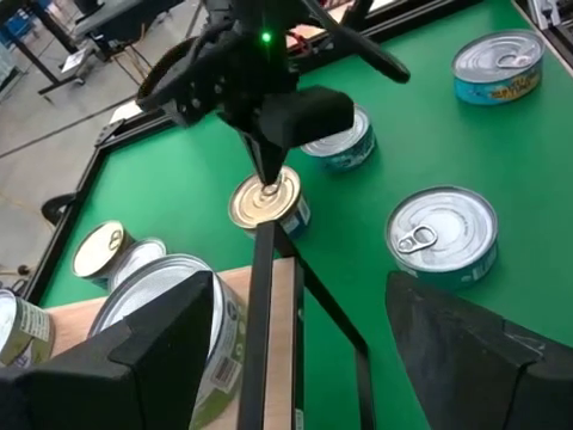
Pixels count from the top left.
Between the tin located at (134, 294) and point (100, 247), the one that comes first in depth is the tin located at (134, 294).
